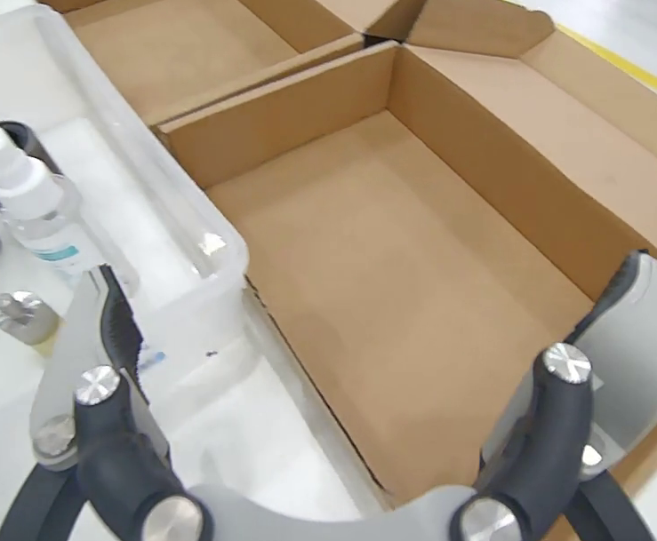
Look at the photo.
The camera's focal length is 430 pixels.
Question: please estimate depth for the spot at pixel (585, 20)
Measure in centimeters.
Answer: I'd estimate 169.2cm.

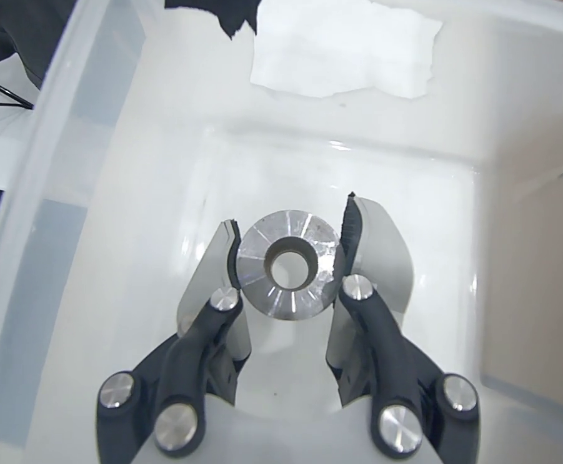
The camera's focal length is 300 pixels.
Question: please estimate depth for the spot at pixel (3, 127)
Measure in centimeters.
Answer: I'd estimate 44.6cm.

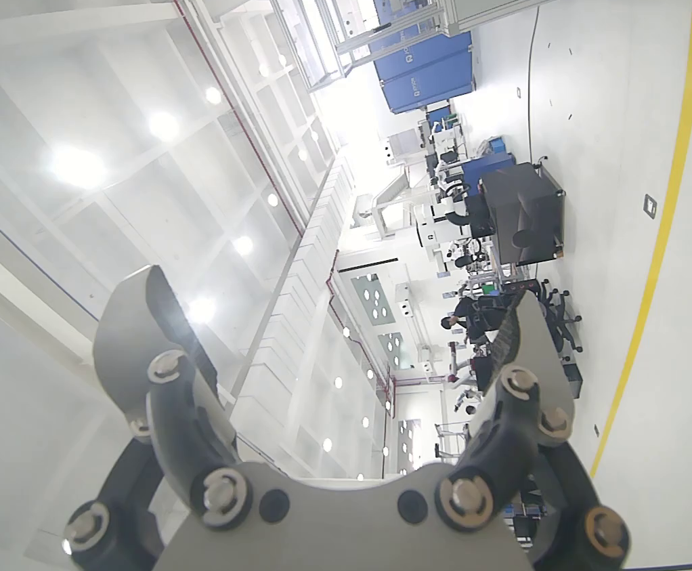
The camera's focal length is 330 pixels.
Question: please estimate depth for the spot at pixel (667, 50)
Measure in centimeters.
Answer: I'd estimate 107.5cm.

